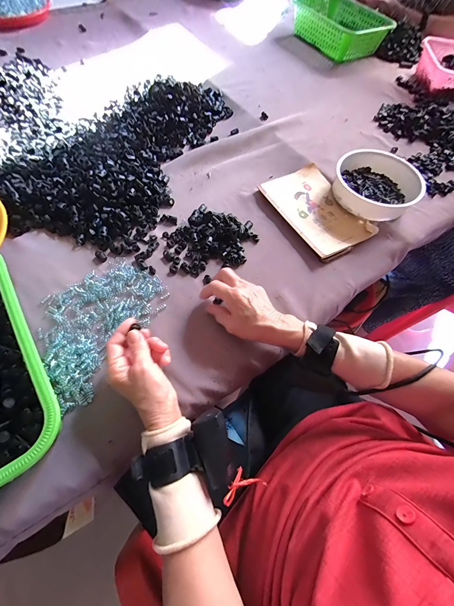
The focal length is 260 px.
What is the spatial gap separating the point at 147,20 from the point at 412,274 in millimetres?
1205

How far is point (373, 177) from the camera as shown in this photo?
554 mm

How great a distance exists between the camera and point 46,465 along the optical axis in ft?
0.965

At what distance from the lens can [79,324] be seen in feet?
1.262

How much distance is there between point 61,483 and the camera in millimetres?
295

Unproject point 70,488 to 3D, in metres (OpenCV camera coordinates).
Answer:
(-0.178, 0.211, 0.297)

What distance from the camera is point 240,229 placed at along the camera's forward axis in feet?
1.552

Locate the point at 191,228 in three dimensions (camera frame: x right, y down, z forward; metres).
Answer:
(-0.065, -0.137, 0.480)

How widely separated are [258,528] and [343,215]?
20.59 inches

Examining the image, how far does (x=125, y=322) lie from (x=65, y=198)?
29.5 cm

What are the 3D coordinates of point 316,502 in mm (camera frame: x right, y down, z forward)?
(88, 196, 257)

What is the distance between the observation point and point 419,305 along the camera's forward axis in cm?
75.1

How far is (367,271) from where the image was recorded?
47.8cm

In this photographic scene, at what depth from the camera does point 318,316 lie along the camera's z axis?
1.402 ft

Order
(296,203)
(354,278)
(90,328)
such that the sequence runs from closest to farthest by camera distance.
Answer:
(90,328)
(354,278)
(296,203)

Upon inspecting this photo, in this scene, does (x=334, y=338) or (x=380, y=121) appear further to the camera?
(x=380, y=121)

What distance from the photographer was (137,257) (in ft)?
1.455

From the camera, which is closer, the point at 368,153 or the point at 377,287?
the point at 368,153

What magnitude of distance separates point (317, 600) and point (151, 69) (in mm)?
1078

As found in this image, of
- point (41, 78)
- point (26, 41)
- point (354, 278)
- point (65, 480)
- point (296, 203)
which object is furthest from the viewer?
point (26, 41)

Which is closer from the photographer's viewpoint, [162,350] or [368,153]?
[162,350]

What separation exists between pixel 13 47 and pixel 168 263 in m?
0.929

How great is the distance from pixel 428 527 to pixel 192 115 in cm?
77.7
